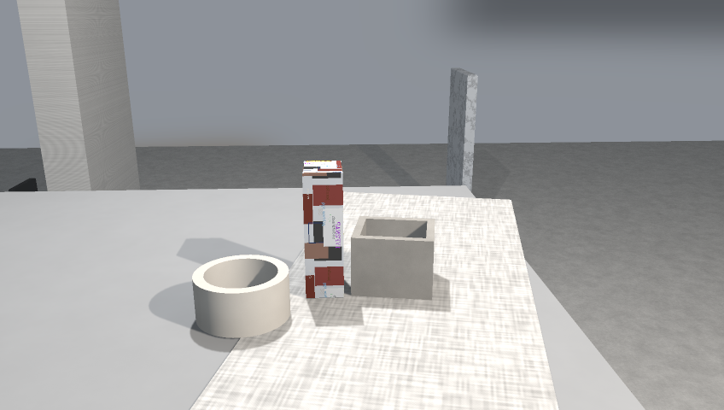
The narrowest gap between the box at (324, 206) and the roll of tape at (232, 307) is 2.4cm.
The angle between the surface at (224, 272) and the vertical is 0°.
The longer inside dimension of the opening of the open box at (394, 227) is 7.3cm.
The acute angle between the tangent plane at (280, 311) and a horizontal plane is 90°.
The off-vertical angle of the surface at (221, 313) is 0°.
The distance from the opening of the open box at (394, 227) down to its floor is 6.1cm.
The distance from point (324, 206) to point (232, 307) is 14.3cm.
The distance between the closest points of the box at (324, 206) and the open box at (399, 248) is 0.8cm.
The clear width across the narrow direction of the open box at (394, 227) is 5.8cm.
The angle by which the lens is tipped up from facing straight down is 73°.
